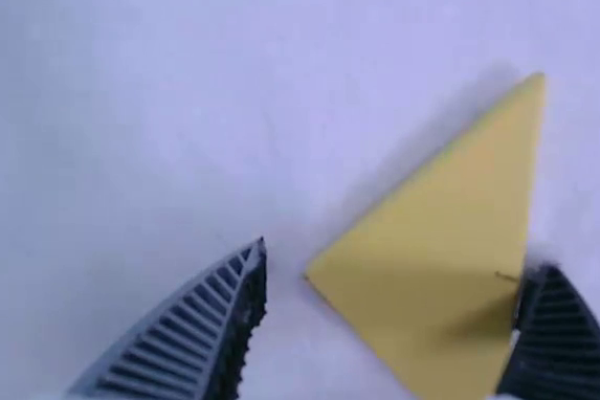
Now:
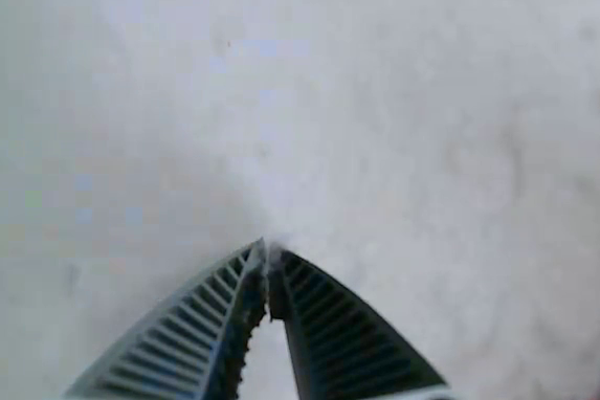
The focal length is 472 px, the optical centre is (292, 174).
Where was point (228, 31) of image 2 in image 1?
out of view
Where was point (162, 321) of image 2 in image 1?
on the gripper
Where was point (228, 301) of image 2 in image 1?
on the gripper
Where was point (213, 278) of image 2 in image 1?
on the gripper
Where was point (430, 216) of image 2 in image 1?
out of view
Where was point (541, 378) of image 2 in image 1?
out of view
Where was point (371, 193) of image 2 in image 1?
out of view
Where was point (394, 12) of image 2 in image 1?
out of view
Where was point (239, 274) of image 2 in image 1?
on the gripper
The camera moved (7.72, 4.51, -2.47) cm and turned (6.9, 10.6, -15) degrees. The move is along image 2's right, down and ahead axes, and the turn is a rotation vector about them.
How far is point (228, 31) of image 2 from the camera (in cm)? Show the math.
Same point in image 1: out of view, so can't triangulate
Depth by eye ≈ 13.1 cm
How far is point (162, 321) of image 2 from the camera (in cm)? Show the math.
Same point in image 1: it moves with the camera, so can't triangulate
Depth by eye ≈ 9.7 cm
